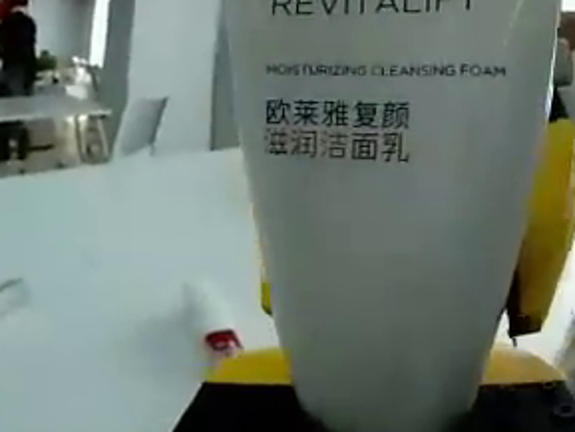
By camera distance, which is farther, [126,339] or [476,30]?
[126,339]

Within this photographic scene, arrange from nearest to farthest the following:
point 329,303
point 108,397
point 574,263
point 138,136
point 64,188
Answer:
point 329,303, point 108,397, point 574,263, point 64,188, point 138,136

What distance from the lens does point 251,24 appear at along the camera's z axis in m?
0.056

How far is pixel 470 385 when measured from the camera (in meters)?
0.071

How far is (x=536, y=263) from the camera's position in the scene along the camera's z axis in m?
0.067

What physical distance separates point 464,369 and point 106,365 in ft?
1.397

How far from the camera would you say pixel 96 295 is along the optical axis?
1.720ft

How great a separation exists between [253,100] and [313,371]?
0.049 metres

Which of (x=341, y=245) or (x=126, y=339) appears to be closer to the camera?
(x=341, y=245)

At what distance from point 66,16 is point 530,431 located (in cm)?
600.8

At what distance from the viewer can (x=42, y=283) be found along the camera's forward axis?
1.743ft

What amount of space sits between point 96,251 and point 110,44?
283.3 centimetres

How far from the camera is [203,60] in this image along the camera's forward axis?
3082mm

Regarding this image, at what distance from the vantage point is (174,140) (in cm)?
313.3

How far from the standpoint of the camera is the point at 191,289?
1.626 ft

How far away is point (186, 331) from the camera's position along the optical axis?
0.475 metres

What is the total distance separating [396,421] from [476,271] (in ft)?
0.121

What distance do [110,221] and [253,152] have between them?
77.3cm

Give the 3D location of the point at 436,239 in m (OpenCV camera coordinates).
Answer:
(0.021, 0.004, 0.057)

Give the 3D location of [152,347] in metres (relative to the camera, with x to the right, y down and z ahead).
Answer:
(-0.156, 0.147, 0.442)

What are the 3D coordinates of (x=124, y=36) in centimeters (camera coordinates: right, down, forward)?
(-124.3, -120.8, 270.4)

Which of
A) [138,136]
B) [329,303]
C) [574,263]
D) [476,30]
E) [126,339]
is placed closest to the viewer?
[476,30]

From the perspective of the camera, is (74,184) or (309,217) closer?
(309,217)
